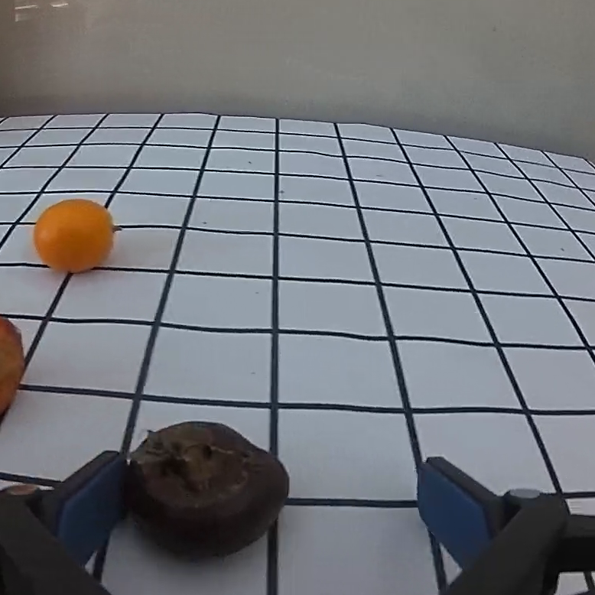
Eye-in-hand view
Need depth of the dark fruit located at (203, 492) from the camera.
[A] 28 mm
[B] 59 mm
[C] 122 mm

C

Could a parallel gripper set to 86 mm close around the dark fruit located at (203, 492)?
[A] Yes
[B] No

A

